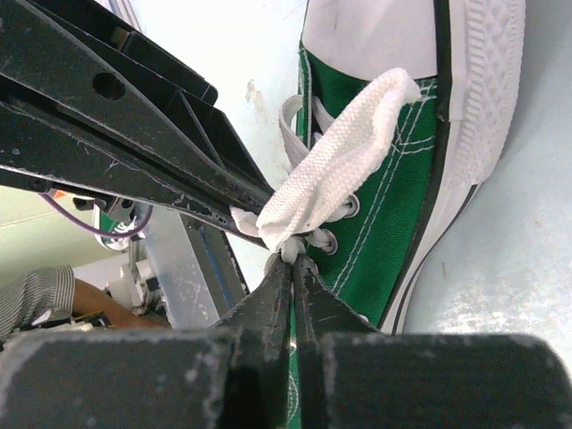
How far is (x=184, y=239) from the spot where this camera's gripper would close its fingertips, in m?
0.42

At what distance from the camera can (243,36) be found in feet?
0.86

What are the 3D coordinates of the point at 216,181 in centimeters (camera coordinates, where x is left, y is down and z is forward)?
(2.3, -1.1, 13.1)

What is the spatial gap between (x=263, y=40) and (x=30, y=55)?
0.16m

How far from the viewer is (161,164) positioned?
130 mm

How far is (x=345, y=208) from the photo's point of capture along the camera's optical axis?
12.9 centimetres

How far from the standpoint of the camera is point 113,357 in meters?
0.03

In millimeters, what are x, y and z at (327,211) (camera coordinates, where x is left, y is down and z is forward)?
(-13, -1, 117)

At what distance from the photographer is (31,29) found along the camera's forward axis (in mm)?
105

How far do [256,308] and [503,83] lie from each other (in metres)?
0.10

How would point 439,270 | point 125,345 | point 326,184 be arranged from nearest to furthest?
point 125,345 < point 326,184 < point 439,270

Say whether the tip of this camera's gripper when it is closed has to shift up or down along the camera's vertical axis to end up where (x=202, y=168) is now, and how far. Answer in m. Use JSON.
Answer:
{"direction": "up", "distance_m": 0.033}

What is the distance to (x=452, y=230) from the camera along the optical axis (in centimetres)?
15.8

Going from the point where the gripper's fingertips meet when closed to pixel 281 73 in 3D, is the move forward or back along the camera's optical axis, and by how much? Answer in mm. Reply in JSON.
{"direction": "forward", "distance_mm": 86}

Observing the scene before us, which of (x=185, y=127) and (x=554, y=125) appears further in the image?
(x=185, y=127)

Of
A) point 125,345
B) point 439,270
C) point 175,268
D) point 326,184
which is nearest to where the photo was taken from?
point 125,345

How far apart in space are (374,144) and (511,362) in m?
0.08

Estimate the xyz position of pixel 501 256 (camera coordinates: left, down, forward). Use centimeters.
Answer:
(-8.1, 1.6, 14.2)

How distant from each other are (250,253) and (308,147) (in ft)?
0.73

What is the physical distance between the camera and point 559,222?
0.399 feet

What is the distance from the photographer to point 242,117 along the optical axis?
297mm

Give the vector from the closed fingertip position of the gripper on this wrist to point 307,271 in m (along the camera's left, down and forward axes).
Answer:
(-0.004, 0.000, -0.028)

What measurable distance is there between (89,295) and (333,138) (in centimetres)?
106.5

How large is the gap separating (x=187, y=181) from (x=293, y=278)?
4.9 cm

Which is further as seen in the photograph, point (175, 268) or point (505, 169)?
point (175, 268)

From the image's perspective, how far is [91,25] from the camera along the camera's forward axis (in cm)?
14.5

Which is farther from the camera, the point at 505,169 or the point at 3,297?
the point at 3,297
